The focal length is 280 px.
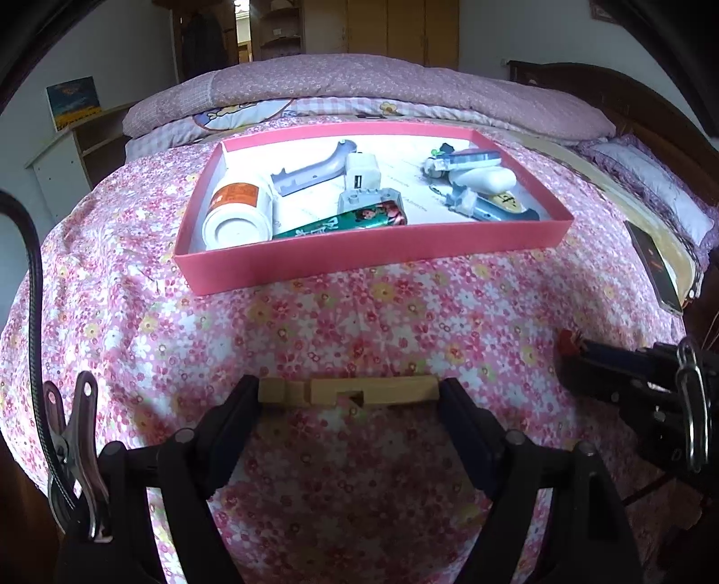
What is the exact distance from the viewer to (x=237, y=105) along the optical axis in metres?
0.54

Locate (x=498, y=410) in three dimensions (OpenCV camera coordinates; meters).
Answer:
(0.071, 0.049, 0.110)

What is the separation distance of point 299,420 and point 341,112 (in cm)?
75.3

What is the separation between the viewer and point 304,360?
0.12 metres

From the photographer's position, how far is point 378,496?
0.298 feet

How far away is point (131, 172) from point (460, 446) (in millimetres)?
519

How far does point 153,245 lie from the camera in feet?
0.55

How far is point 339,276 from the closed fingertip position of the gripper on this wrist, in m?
0.06

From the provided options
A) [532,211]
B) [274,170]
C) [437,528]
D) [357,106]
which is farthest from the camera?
[357,106]

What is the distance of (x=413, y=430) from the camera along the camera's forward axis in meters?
0.11

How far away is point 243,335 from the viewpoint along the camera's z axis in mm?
131

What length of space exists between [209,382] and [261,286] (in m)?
0.06

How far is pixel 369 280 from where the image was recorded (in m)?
0.15

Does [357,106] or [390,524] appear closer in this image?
[390,524]

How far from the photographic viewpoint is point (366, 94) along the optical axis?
1.893 ft

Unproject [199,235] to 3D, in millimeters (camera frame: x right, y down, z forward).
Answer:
(-94, -45, 153)

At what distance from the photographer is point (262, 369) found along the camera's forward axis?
122 mm

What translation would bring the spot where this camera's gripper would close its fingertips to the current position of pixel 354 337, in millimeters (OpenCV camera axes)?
(4, -20, 2)

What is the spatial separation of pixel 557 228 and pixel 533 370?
11.8cm

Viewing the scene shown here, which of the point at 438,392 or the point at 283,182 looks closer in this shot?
the point at 438,392

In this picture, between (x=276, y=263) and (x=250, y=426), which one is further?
(x=276, y=263)

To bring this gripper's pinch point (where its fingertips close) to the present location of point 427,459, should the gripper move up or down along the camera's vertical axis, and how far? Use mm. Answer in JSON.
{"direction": "down", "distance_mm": 29}

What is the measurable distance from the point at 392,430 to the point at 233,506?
7.6 centimetres

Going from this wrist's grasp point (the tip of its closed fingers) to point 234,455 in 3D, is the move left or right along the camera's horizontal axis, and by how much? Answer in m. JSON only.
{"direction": "left", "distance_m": 0.038}

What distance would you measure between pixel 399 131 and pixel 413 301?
0.687 ft

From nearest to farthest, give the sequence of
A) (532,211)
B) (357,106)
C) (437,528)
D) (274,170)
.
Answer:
1. (437,528)
2. (532,211)
3. (274,170)
4. (357,106)

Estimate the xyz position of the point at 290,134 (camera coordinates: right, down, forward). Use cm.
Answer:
(-5.5, -16.9, 22.8)
